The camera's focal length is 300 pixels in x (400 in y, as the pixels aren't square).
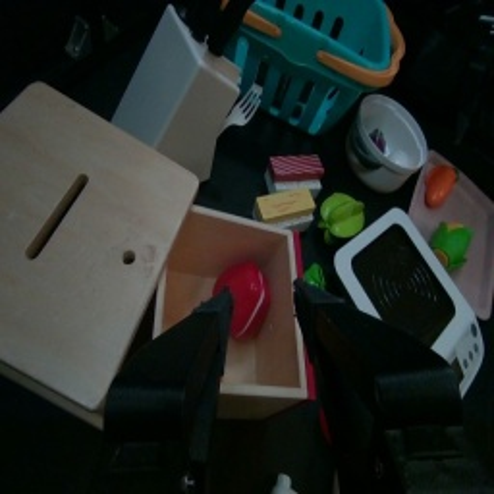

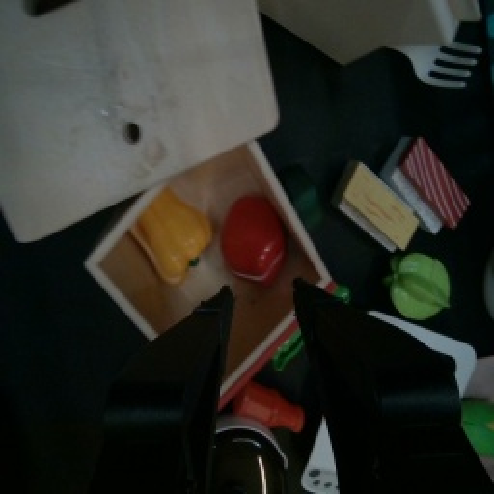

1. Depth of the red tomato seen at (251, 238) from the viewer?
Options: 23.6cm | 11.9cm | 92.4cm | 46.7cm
23.6cm
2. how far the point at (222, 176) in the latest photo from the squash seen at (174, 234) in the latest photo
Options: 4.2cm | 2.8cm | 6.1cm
6.1cm
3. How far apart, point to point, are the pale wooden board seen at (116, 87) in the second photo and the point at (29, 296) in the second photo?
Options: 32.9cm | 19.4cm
19.4cm
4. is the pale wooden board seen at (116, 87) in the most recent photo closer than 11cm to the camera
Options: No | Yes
No
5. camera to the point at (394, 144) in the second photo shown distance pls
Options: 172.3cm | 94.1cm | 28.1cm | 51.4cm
28.1cm
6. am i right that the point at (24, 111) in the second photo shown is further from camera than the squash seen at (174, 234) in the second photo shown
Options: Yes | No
No
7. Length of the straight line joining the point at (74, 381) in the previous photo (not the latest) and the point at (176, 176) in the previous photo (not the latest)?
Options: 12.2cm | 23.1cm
12.2cm
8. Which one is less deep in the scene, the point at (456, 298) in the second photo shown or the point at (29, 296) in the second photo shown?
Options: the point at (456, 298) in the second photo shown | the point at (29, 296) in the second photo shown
the point at (29, 296) in the second photo shown
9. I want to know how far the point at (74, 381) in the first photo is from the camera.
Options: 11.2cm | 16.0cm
16.0cm
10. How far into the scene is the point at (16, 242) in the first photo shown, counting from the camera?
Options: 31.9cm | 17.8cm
17.8cm
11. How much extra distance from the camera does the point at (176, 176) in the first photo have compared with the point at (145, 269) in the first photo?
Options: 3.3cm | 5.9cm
3.3cm
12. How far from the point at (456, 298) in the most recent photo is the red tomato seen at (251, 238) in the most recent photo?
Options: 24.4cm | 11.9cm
24.4cm
